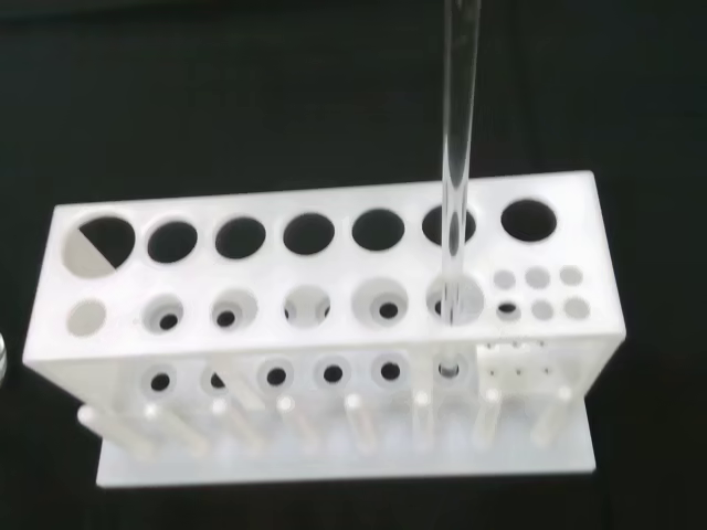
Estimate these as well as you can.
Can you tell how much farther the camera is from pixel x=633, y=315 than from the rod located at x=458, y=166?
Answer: 14.1 centimetres
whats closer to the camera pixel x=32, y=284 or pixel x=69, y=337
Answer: pixel x=69, y=337
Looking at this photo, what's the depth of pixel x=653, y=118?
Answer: 39.0 centimetres
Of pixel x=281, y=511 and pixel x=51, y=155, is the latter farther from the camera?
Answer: yes
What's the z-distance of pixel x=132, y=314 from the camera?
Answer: 26.5 centimetres
